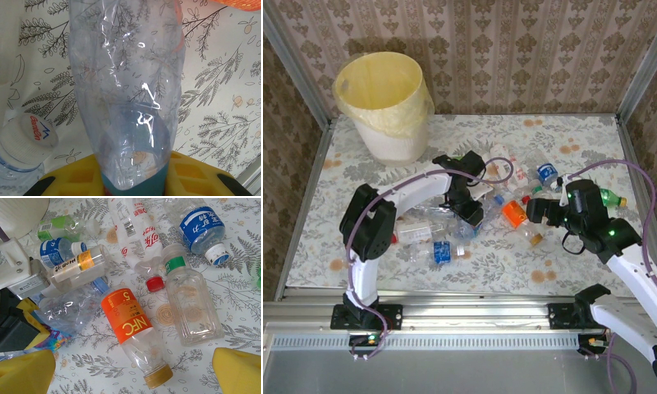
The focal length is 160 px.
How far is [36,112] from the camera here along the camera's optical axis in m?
0.127

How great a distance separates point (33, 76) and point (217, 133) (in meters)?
0.194

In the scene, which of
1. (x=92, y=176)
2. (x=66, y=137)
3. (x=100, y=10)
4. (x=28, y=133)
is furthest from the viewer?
(x=66, y=137)

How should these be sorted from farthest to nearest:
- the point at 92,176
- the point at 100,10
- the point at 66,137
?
the point at 66,137 > the point at 100,10 > the point at 92,176

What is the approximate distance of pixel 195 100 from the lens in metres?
0.163

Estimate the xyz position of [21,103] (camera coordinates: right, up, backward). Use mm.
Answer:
(-82, -4, -122)

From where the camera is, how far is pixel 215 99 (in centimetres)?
17.0

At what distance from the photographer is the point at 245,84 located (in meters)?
0.174

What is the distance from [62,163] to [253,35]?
0.220m

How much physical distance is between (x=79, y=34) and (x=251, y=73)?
0.178 m

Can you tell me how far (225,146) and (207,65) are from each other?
111 millimetres

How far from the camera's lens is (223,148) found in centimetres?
19.7

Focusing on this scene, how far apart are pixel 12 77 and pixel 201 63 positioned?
15.7 cm

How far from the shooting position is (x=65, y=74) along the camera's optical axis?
12.4 cm

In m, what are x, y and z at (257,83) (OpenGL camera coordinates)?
(0.144, 0.016, -0.179)

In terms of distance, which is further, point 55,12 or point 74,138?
point 74,138

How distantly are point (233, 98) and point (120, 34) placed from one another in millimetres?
142

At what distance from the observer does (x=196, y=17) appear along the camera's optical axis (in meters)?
0.137

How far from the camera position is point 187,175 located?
7.1 centimetres

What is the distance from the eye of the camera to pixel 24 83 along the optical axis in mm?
119

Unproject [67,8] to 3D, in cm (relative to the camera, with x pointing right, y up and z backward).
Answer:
(-4.3, 6.1, -11.1)

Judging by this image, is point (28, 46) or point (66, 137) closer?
point (28, 46)
